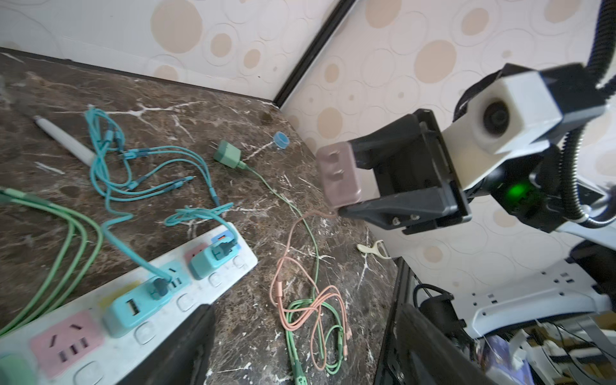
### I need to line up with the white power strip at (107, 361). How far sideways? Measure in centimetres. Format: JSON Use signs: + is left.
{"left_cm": 16.6}

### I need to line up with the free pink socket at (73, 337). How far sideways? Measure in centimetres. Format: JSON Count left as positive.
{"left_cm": 18.9}

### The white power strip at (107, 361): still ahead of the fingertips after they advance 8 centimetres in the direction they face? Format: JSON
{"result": false}

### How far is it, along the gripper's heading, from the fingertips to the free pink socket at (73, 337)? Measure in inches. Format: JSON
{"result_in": 1.9}

